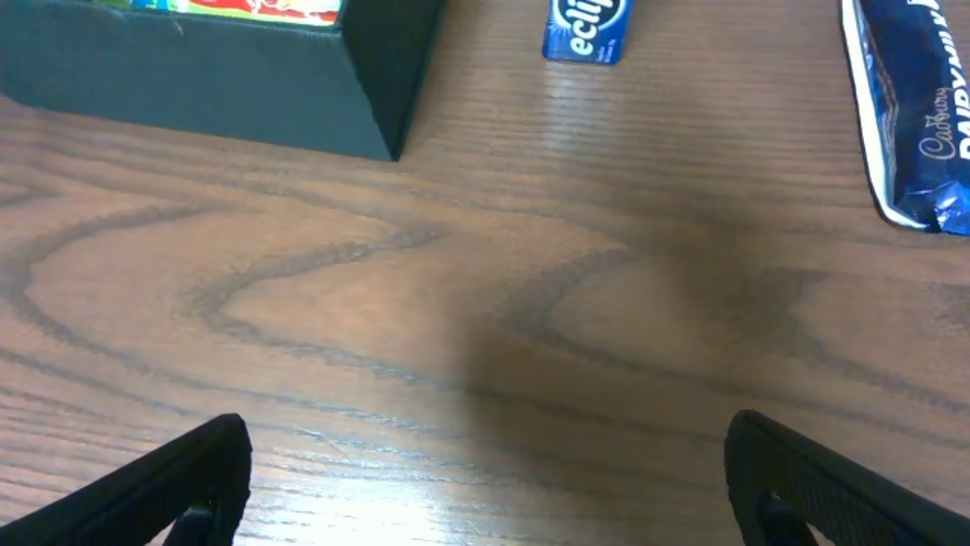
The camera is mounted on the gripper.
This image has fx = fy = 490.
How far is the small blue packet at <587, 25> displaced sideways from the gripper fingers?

Right by 4.8 cm.

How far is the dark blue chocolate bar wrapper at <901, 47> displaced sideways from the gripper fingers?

Right by 18.3 cm.

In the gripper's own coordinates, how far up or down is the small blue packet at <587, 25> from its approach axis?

Up by 8.1 cm.

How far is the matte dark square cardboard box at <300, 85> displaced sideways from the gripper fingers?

Left by 7.0 cm.

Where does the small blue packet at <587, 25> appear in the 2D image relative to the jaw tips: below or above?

Above.

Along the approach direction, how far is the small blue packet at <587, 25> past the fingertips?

17.9 cm.

